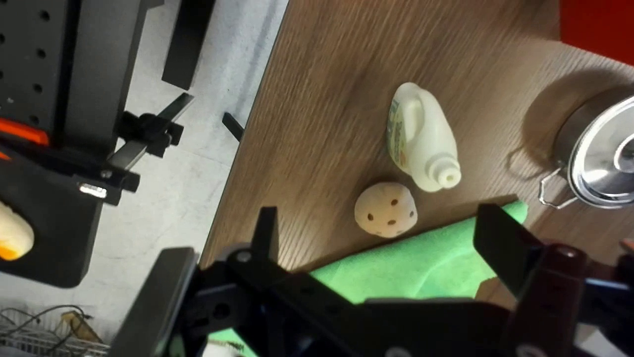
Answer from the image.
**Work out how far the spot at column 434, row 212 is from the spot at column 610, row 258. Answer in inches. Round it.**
They're about 8 in apart.

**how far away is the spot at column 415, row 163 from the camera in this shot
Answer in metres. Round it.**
The spot at column 415, row 163 sits about 0.25 m away.

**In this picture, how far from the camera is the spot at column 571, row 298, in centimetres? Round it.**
9 cm from the camera.

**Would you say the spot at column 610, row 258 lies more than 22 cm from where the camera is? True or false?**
true

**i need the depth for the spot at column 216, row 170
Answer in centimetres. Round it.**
Approximately 111 cm.

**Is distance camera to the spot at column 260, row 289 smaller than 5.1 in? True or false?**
true

